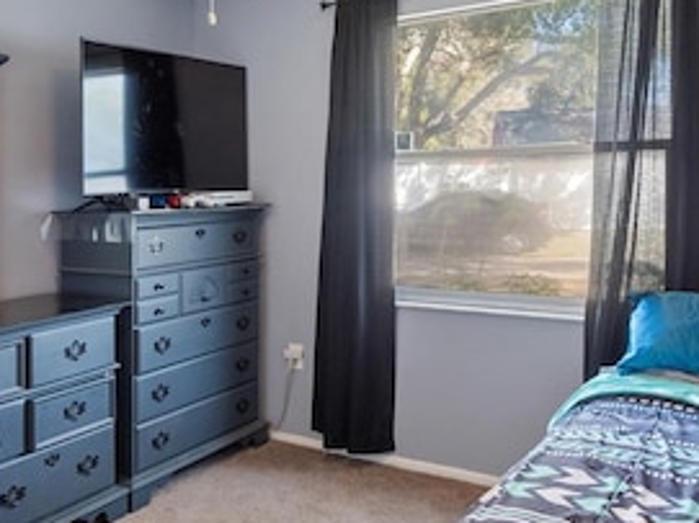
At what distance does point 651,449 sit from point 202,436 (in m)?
2.08

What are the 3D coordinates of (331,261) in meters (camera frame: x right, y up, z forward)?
(-0.11, 0.01, 3.57)

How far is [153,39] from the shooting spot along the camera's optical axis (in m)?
3.71

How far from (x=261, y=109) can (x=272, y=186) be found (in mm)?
423

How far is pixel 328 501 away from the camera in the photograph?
320 centimetres

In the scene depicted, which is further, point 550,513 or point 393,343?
point 393,343

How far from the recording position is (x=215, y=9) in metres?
3.96

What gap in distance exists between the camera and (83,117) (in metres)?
2.99

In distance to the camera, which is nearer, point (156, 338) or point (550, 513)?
point (550, 513)

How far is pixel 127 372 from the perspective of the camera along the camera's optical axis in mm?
3001

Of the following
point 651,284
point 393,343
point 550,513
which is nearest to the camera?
point 550,513

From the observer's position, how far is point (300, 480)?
3395mm

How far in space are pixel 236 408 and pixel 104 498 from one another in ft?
3.07

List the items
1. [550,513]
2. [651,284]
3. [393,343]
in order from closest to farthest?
[550,513] < [651,284] < [393,343]

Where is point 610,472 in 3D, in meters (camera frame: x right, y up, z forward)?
(0.57, -0.47, 1.79)

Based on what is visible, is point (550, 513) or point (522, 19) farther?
point (522, 19)

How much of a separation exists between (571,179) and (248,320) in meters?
1.68

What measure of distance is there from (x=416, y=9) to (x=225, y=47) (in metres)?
1.11

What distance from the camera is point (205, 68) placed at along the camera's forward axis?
3519mm

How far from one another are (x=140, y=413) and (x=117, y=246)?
2.39ft

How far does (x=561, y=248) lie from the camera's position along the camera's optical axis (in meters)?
3.32

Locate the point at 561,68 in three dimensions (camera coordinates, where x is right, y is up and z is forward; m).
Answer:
(0.89, 0.85, 3.23)

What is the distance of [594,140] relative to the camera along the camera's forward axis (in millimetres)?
3066
